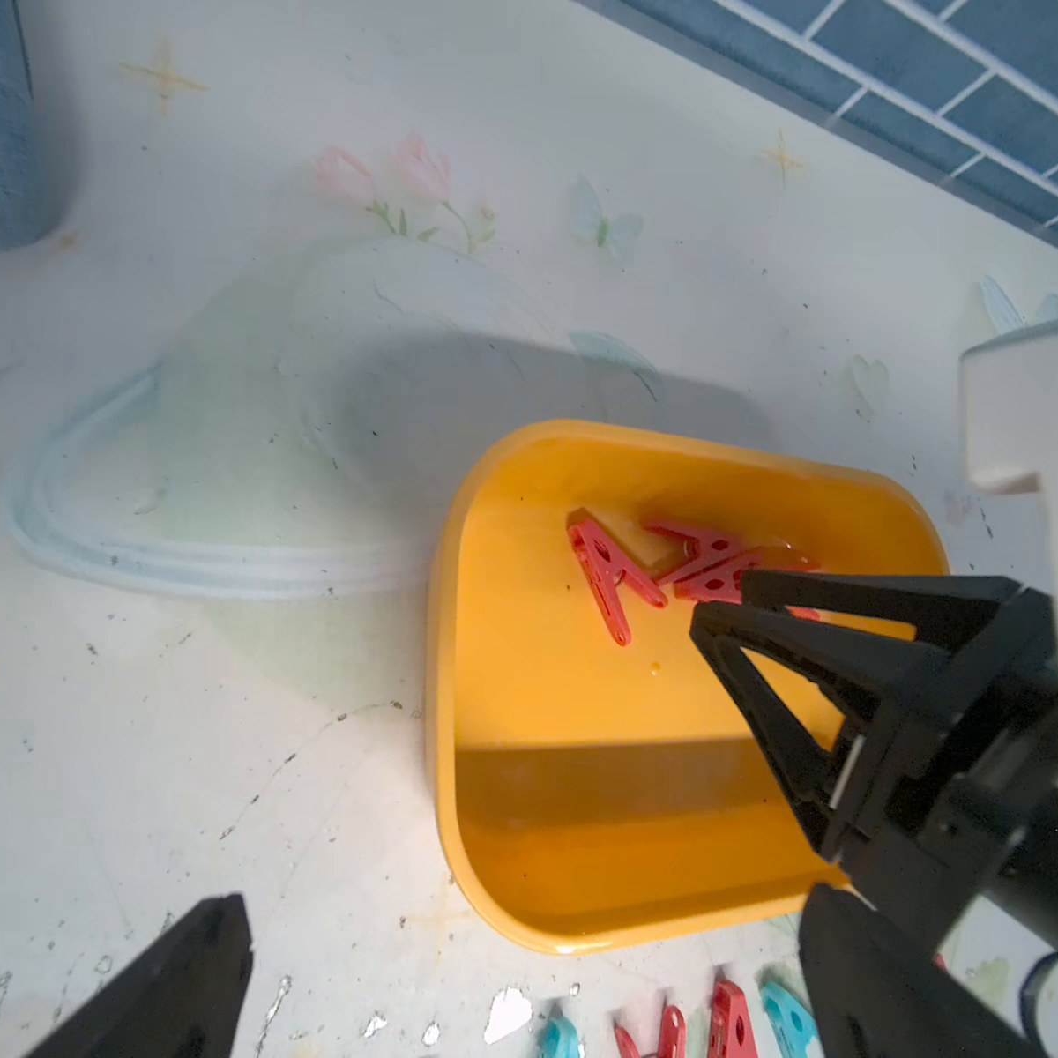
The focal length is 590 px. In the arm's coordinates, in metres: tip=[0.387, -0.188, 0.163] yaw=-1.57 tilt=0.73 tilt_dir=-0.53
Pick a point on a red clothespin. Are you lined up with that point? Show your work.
Red clothespin: pixel (609, 567)
Where the gripper would land if lowered straight down: (364, 756)
Gap right in the picture ~ 0.101 m
Gap up in the picture ~ 0.071 m
Picture right, in the arm's axes = (cos(yaw), sin(yaw)) = (cos(-1.57), sin(-1.57)) = (0.001, -1.000)
Picture up, in the arm's axes = (-sin(yaw), cos(yaw)) = (1.000, 0.001)
Move = gap right * picture right + gap up * picture up = 0.101 * (0.001, -1.000) + 0.071 * (1.000, 0.001) = (0.071, -0.101) m
New position = tip + move = (0.387, -0.188) + (0.071, -0.101) = (0.458, -0.289) m
Length of the move = sqrt(0.071**2 + (-0.101)**2) = 0.123 m
Lined up (within 0.02 m)? 0.123 >= 0.02, so no
